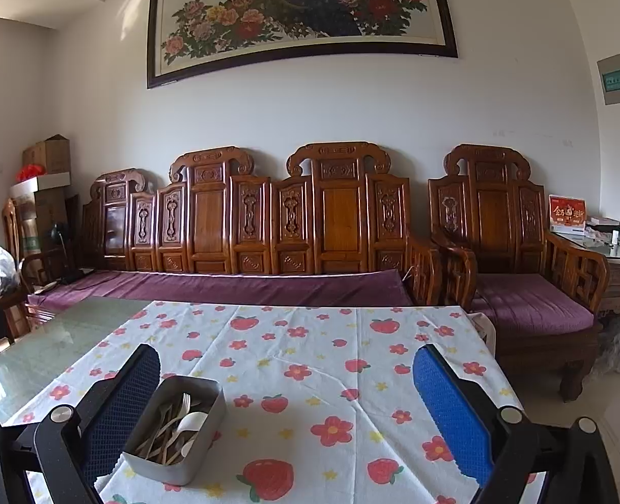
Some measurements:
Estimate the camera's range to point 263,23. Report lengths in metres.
1.394 m
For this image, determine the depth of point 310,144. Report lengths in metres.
1.539 m
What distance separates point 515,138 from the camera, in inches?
53.9 in
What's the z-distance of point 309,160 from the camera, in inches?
61.1 in
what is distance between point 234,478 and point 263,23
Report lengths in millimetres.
1917 mm
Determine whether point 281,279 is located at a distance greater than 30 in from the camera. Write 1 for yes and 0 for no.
1
